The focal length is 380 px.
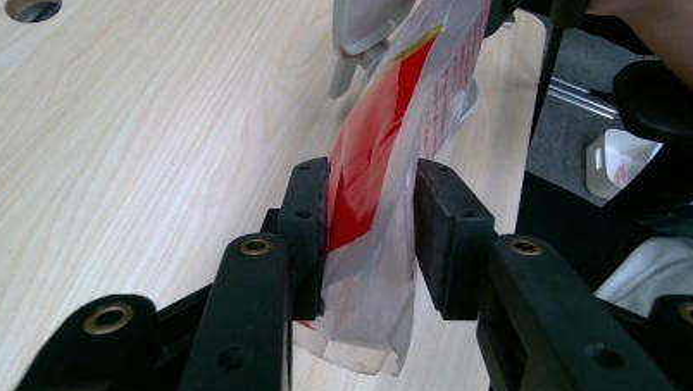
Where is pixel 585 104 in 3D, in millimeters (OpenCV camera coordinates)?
(818, -313, 1270)

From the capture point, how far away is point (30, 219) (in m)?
0.287

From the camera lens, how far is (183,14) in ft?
1.267

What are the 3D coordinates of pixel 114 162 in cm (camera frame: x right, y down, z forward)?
(-19.6, -2.8, 31.4)

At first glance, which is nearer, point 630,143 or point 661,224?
point 661,224

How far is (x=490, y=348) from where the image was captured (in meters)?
0.077

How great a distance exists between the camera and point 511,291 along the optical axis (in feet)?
0.223

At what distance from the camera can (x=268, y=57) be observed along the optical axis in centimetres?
38.0

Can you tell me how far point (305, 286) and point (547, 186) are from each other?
47.0 cm

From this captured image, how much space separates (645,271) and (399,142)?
0.400 m

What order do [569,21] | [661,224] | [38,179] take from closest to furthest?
[569,21]
[38,179]
[661,224]

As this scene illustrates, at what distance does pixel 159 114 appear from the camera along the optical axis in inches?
13.27

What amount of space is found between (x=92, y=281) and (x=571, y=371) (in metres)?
0.317

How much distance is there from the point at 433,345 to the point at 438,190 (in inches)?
9.19

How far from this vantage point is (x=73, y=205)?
295mm

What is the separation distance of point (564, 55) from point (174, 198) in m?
1.496

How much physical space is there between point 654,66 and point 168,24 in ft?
1.618

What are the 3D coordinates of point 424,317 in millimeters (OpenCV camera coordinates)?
(62, 98, 299)

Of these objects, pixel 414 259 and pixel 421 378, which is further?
pixel 421 378

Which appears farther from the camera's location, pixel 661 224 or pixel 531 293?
pixel 661 224

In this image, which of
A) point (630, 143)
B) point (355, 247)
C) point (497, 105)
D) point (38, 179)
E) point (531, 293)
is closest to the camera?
point (531, 293)

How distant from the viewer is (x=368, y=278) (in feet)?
0.309

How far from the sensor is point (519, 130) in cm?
38.7
